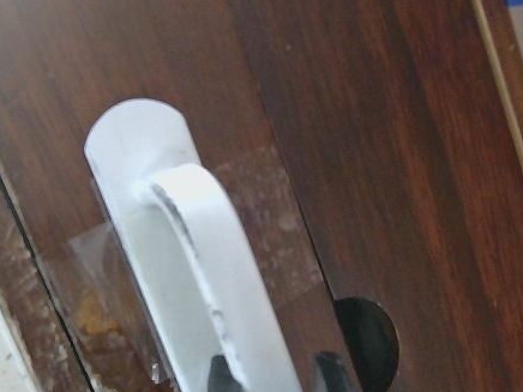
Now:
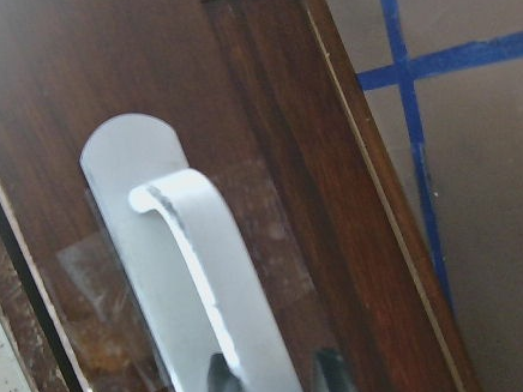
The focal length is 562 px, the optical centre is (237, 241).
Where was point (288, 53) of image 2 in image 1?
out of view
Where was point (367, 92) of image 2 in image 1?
[516, 9]
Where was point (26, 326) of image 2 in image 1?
[44, 332]
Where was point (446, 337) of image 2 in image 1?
out of view
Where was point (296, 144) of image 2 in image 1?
[419, 78]
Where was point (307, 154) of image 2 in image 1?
[432, 92]
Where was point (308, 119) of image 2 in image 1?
[436, 43]
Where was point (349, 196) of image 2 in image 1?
[482, 153]
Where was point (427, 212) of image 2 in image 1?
out of view
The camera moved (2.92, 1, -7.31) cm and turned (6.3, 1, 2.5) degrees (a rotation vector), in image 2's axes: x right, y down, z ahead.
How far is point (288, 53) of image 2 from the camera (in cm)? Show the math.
Same point in image 1: out of view, so can't triangulate
Depth by eye ≈ 28.2 cm
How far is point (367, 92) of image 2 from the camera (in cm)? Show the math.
Same point in image 1: (516, 9)
Lens distortion: small
Without the rotation = (516, 9) rotated by (-6.3, -1, -2.5) degrees = (485, 69)
Parallax in x = 485 − 367 = 118 px
Pixels from centre = 485 − 237 = 248 px
Depth = (focal length × move right − pixels from centre × move ahead) ÷ parallax = (562 × 2.92 − 248 × (-7.31)) ÷ 118 = (1641.04 − (-1812.88)) ÷ 118 = 3453.92 ÷ 118 = 29.3 cm
